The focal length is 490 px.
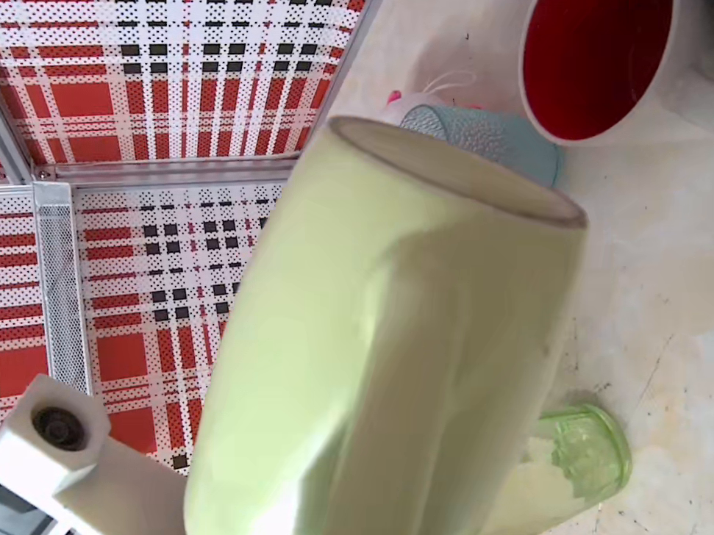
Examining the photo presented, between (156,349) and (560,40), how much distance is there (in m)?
0.696

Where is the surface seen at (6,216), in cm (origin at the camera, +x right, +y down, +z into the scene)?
(-56.1, -7.5, 74.9)

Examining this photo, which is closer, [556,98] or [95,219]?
[556,98]

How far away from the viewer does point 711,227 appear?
10.93 inches

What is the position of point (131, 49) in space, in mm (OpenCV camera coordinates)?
(-283, -250, 622)

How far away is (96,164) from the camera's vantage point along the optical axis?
0.799m

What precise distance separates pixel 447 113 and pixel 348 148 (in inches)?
9.69

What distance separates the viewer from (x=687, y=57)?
8.35 inches

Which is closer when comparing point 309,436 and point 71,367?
point 309,436

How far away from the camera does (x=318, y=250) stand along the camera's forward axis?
92 mm

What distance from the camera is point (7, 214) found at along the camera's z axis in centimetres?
75.0

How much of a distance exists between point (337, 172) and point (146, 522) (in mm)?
145

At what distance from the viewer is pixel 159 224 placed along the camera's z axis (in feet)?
2.759

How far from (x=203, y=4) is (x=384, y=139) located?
597mm

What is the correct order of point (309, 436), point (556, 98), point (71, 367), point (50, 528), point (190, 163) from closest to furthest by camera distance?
point (309, 436) → point (50, 528) → point (556, 98) → point (71, 367) → point (190, 163)

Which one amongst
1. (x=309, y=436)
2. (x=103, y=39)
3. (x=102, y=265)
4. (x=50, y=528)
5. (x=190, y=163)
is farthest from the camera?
(x=190, y=163)

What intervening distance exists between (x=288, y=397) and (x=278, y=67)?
706mm

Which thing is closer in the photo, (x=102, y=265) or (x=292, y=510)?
(x=292, y=510)

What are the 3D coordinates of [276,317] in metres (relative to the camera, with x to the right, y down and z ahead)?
(-0.016, 0.009, 0.097)

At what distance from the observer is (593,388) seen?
0.346m

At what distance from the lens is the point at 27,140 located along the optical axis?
0.701m

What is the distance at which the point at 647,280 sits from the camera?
0.309 meters

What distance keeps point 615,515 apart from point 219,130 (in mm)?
725
